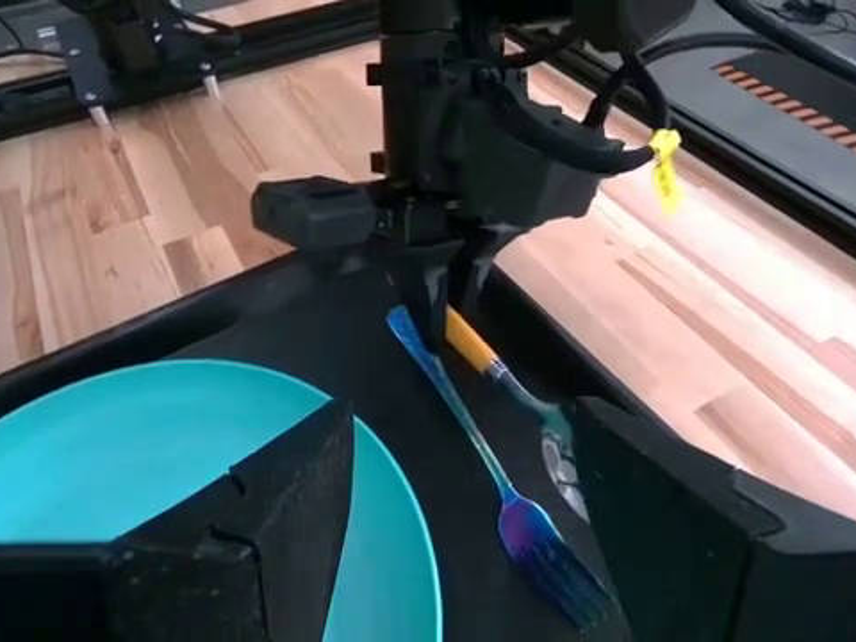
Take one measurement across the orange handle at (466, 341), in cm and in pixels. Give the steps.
Physical size ~ 3.6 cm
Opposite edges: (445, 320), (490, 364)
Size in the image = sqrt((490 - 445)**2 + (364 - 320)**2) = 63 px
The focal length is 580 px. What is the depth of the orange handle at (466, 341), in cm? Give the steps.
Distance from the camera = focal length * physical size / size in the image = 580 * 3.6 / 63 = 33.1 cm
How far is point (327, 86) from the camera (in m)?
0.572
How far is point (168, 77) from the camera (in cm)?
55.2
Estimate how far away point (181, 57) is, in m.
0.564
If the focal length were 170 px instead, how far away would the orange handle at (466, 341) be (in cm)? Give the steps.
Distance from the camera = focal length * physical size / size in the image = 170 * 3.6 / 63 = 9.7 cm
